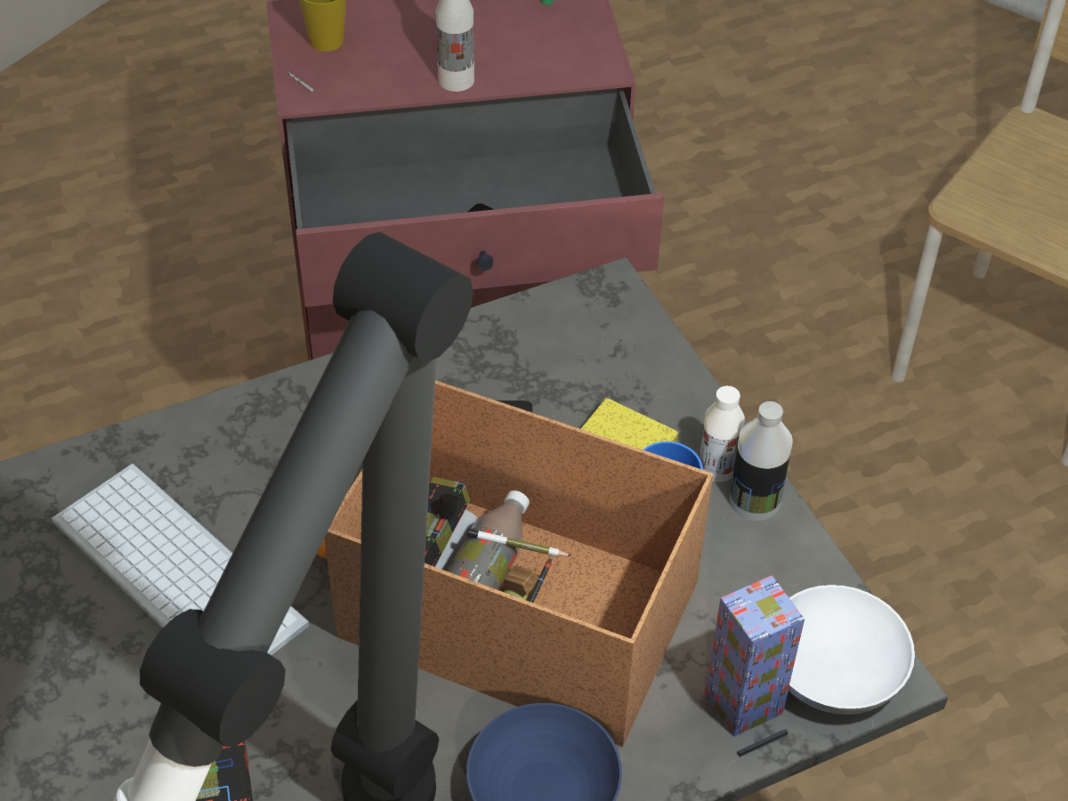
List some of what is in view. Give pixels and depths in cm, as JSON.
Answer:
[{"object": "keyboard", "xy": [153, 548], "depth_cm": 218.5}, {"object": "box", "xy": [753, 654], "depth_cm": 190.4}]

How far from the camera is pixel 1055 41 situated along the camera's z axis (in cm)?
327.6

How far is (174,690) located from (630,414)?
1.051 metres

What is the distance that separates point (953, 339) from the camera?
362.4cm

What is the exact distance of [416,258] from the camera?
56.74 inches

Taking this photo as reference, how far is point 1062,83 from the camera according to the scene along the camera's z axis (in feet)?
13.797

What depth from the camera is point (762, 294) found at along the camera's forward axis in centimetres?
370.6

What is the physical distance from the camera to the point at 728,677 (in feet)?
6.512

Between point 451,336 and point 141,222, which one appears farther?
point 141,222

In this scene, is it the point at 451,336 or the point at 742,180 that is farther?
the point at 742,180

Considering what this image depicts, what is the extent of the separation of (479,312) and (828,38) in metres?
2.142

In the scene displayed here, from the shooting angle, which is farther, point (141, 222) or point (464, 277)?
point (141, 222)

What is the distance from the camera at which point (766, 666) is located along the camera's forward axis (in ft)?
6.370

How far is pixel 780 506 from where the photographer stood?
2265 mm

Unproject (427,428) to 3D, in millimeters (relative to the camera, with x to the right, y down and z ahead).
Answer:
(-96, 25, 1550)

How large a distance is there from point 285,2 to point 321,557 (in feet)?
3.904

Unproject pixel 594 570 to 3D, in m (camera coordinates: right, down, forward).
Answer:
(0.077, 0.217, 2.189)

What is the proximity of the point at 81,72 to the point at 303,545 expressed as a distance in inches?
120.07
